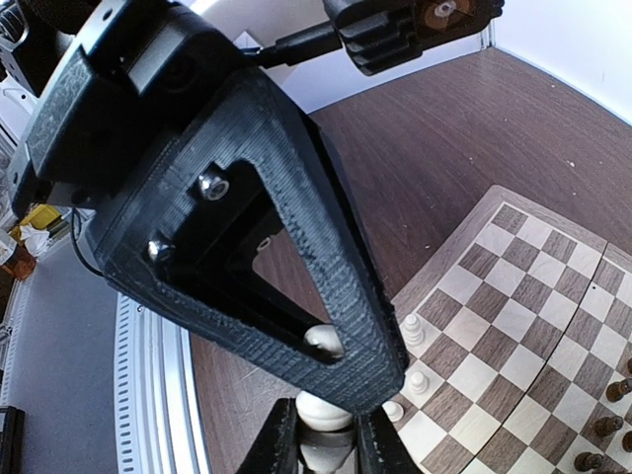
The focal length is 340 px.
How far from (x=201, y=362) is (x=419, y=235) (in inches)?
10.92

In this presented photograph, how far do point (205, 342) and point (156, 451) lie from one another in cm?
14.1

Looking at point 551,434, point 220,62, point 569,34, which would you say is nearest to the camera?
point 220,62

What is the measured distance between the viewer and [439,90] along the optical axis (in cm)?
52.3

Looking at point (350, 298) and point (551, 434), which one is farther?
point (551, 434)

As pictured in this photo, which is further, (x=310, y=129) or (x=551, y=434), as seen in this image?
(x=551, y=434)

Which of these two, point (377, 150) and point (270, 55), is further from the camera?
point (377, 150)

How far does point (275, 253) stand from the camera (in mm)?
402

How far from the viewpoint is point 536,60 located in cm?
51.6

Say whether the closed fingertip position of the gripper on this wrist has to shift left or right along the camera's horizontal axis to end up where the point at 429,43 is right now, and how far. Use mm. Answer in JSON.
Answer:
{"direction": "right", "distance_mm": 32}

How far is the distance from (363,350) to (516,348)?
0.227 meters

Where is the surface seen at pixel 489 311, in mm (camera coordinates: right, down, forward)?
(143, 65, 255)

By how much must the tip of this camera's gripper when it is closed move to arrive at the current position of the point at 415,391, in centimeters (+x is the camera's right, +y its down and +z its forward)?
(7.0, 6.5, 13.7)

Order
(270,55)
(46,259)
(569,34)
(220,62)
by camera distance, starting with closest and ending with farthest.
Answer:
(220,62)
(270,55)
(569,34)
(46,259)

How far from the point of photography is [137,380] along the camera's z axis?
0.338 metres

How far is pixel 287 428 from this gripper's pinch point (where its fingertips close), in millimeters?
20

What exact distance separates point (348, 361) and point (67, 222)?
33.71 inches

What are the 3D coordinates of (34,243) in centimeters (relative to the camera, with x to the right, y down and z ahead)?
(-71.5, 2.2, 62.3)

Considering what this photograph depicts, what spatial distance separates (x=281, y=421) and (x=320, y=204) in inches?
2.20

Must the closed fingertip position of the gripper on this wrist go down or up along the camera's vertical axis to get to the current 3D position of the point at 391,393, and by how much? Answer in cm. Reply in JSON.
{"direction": "up", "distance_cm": 1.8}

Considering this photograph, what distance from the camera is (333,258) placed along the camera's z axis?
0.223 ft

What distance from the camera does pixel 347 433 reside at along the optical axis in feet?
0.258

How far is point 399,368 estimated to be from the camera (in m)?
0.070

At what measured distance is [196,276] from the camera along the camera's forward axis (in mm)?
86

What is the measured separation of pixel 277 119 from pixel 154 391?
0.378 meters

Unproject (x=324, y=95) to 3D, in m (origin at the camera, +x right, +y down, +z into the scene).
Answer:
(0.007, -0.261, 0.593)

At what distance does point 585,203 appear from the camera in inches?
12.07
